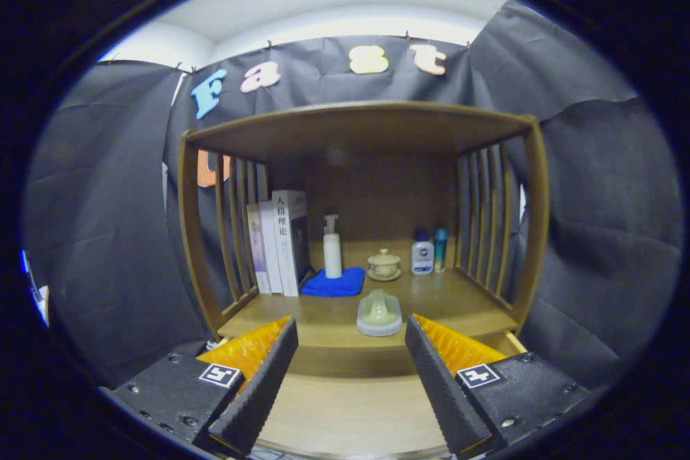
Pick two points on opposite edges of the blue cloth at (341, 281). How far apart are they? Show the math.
True span ≈ 13.7 cm
Edges: (305, 284), (363, 280)
Span in the image = √((363 - 305)² + (284 - 280)²) = 58 px
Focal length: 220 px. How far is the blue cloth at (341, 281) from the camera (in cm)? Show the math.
Depth = focal length × true span / span in the image = 220 × 13.7 / 58 = 52.0 cm
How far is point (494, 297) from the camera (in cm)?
37.5
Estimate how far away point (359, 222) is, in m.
0.601
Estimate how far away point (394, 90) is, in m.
0.786
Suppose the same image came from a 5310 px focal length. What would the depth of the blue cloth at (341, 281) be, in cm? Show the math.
Depth = focal length × true span / span in the image = 5310 × 13.7 / 58 = 1254.3 cm
